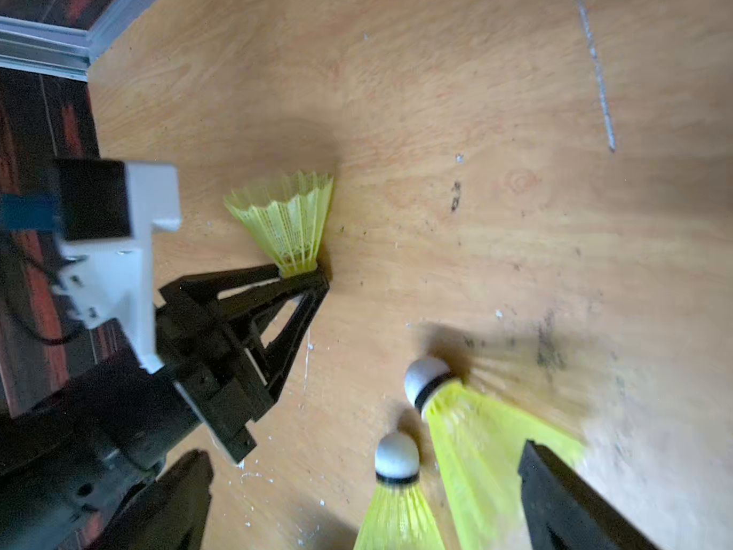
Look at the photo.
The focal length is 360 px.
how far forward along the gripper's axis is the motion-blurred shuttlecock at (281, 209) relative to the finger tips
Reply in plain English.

5.5 in along the approach axis.

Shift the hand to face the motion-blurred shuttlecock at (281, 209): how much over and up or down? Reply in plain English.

The offset is 1.7 in left and 0.8 in up.

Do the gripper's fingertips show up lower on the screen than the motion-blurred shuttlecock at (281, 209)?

Yes.

